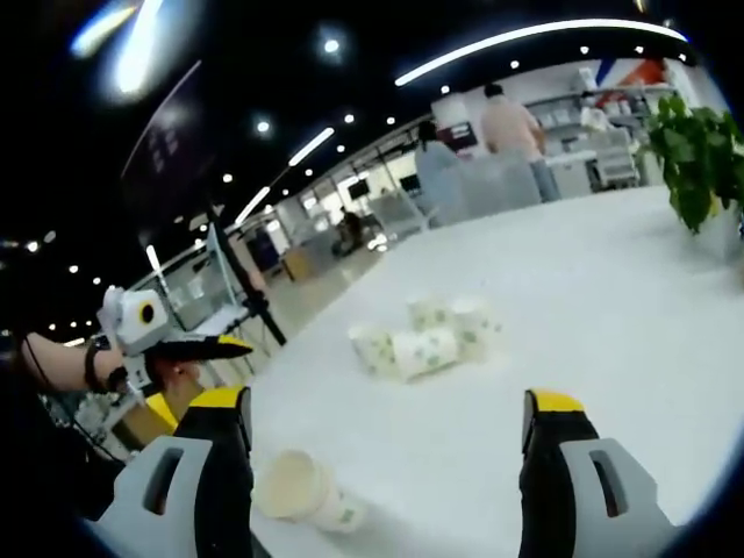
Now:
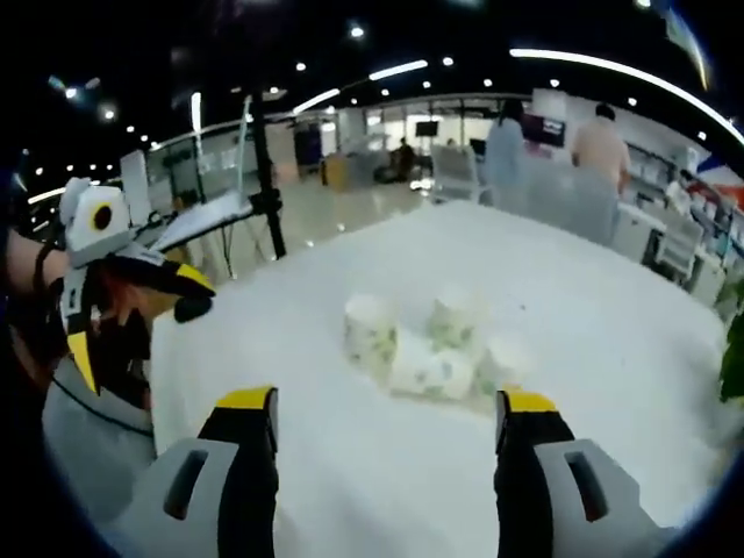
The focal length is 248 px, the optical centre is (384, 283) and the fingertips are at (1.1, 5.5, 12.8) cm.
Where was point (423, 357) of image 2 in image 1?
[414, 339]
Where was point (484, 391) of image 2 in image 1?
[466, 340]
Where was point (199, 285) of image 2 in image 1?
[240, 347]
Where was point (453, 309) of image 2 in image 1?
[422, 302]
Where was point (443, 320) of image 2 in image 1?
[419, 314]
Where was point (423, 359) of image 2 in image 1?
[414, 341]
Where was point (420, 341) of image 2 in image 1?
[408, 332]
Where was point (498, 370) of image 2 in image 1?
[466, 320]
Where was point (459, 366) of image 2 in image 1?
[443, 335]
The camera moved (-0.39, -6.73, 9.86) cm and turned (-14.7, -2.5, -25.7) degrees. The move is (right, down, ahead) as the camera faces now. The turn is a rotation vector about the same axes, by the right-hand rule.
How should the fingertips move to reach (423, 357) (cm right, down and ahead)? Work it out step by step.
Match in image 1: (414, 339)
Lens distortion: small
With the camera's turn undone = (414, 339) rotated by (14.7, 2.5, 25.7) degrees = (411, 286)
Parallax in y = 286 − 357 = -71 px
Pixels from centre = 286 − 283 = 3 px
Depth = (focal length × move down − pixels from centre × move ahead) ÷ parallax = (248 × (-6.73) − 3 × 9.86) ÷ (-71) = (-1669.04 − 29.58) ÷ (-71) = -1698.62 ÷ (-71) = 23.9 cm
Right of the camera ≈ 3.9 cm
Down from the camera ≈ 7.4 cm
Offset = (right, down, depth) − fingertips = (3.9, 7.4, 23.9) − (1.1, 5.5, 12.8) = (2.8, 1.9, 11.1) cm
If I closed now, would that point be between the fingertips? no
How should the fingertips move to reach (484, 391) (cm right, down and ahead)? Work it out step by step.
Match in image 1: (466, 340)
Lens distortion: too large to triangulate
Depth by eye ≈ 22.3 cm
Right of the camera ≈ 10.2 cm
Down from the camera ≈ 11.1 cm
Offset = (right, down, depth) − fingertips = (10.2, 11.1, 22.3) − (1.1, 5.5, 12.8) = (9.1, 5.6, 9.5) cm
If I closed now, would that point be between the fingertips? no
